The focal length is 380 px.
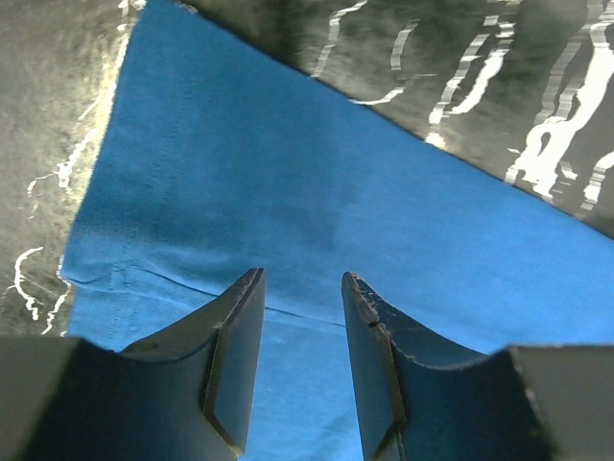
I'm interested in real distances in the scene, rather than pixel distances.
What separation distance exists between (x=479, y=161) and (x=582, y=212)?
7.5cm

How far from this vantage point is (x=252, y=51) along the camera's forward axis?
129 millimetres

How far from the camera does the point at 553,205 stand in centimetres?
18.7

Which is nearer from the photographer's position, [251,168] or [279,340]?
[251,168]

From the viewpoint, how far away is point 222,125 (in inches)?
5.49

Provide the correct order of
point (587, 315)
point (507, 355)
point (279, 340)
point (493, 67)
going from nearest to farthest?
point (507, 355), point (493, 67), point (279, 340), point (587, 315)

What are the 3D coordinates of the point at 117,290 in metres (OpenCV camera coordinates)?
(-0.086, 0.025, 0.167)

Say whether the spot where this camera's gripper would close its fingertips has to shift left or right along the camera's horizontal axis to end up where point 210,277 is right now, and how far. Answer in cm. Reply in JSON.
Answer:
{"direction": "left", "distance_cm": 4.3}

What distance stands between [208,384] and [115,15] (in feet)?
0.38

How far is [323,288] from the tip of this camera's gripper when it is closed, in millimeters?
39

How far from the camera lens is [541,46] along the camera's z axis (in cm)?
14.5

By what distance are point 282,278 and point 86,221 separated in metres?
0.09

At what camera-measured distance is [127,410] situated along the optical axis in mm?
49

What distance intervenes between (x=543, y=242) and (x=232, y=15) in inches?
7.15

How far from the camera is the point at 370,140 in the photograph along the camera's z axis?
153 mm

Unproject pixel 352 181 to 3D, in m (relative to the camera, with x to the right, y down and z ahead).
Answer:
(0.019, -0.022, 0.160)

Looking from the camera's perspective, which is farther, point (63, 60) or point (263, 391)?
point (263, 391)

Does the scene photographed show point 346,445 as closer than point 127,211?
No

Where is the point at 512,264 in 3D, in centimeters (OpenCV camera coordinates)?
(10.9, 1.6, 19.9)

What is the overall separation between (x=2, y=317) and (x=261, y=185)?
0.13 meters

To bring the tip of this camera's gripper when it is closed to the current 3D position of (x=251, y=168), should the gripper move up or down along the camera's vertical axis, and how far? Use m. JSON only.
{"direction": "up", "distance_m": 0.045}

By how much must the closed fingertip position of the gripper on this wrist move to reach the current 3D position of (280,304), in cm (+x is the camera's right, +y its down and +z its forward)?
(-1.2, 1.6, 3.7)

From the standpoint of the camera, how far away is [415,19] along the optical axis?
13.3cm

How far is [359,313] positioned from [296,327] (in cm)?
8.9

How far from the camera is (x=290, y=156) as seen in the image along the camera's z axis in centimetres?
14.9

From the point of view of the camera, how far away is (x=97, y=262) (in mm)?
158

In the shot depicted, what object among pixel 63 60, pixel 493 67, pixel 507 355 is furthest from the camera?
pixel 493 67
